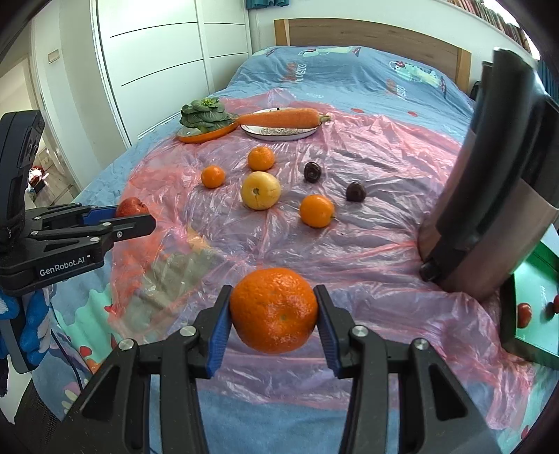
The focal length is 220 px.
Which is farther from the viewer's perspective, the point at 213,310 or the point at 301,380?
the point at 301,380

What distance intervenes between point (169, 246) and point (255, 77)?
1.122 metres

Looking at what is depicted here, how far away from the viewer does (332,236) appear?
238 mm

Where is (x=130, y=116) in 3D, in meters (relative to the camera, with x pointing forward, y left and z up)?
(0.768, 0.701, 0.580)

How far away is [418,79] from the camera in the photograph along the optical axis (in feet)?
2.390

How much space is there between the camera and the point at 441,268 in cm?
17.3

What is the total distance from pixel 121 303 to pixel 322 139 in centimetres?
43.1

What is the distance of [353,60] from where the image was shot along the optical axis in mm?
766

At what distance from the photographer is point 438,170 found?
27.3 cm

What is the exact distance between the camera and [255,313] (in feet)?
0.295

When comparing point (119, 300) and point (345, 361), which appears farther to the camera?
point (119, 300)

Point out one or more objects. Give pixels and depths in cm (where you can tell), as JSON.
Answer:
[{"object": "red apple", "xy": [131, 207], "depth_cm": 15.6}, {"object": "green tray", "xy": [531, 307]}, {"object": "mandarin", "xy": [274, 309], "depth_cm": 9.0}]

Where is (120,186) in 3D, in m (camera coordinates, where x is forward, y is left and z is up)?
(0.377, 0.336, 0.105)

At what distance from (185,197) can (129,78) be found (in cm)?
96.7

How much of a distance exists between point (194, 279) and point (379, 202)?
0.825 feet

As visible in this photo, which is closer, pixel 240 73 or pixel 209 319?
pixel 209 319

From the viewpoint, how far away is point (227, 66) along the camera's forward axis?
1231 mm

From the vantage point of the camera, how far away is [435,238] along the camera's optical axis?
7.45 inches
